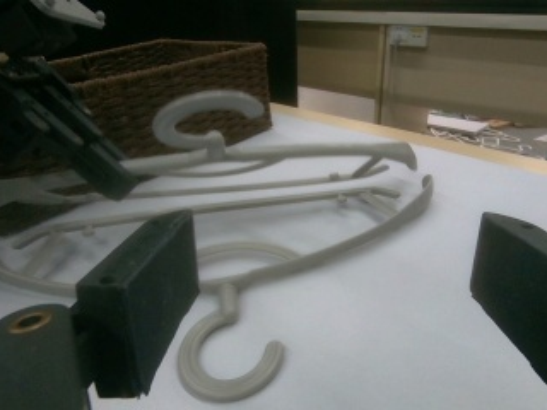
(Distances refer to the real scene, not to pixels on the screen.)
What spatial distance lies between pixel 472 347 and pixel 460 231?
12.8 cm

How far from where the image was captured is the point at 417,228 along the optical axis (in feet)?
1.09

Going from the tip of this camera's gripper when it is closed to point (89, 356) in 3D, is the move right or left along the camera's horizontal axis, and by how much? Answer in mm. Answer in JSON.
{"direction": "left", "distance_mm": 50}

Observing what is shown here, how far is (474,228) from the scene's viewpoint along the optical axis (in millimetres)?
324

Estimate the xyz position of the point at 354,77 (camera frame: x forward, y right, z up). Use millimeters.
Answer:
(1420, 317, 494)

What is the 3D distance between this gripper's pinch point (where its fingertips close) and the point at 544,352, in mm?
60

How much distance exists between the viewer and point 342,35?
1366 mm

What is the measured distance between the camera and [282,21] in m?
0.98

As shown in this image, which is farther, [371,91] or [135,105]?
[371,91]

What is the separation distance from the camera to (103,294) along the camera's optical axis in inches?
2.65

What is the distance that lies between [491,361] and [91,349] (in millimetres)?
226

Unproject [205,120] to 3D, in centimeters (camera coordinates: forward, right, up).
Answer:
(48.9, -8.6, 11.0)

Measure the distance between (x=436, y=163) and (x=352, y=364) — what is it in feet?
1.00

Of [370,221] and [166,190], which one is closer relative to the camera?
[370,221]

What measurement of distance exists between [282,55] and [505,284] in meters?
1.02

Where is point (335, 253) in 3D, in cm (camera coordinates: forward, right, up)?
(30.6, 5.2, -4.0)

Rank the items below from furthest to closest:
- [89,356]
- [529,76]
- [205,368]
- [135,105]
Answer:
[529,76], [135,105], [205,368], [89,356]

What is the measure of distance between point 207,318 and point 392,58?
1348mm

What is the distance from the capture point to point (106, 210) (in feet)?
1.31

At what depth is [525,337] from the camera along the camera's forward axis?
3.20 inches

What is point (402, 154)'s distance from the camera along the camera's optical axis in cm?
38.3

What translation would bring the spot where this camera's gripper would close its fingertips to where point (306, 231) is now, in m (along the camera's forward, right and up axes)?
(0.230, 0.014, -0.016)

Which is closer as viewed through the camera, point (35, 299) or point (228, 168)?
point (35, 299)

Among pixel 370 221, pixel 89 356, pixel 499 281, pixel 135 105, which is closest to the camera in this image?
pixel 89 356

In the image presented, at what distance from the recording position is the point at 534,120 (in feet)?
4.45

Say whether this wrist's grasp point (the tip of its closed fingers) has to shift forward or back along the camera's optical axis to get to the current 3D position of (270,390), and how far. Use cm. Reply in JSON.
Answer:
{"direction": "forward", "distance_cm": 10.0}

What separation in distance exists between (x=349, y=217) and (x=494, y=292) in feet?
0.87
